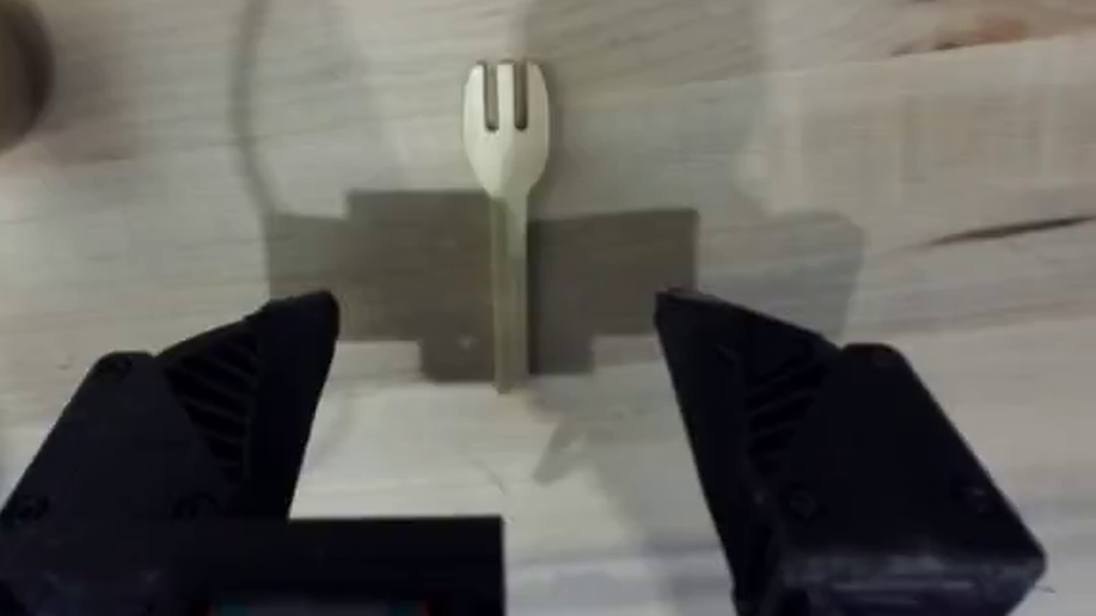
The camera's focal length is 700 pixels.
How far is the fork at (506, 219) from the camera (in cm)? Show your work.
Actual size ≈ 10.8 cm
Edge pixels: (506, 60), (506, 389)
Apparent size = 389 − 60 = 329 px
Depth = focal length × actual size ÷ apparent size = 700 × 10.8 ÷ 329 = 23.0 cm
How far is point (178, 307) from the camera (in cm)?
23.4
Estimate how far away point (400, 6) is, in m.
0.20
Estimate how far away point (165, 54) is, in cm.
20.4
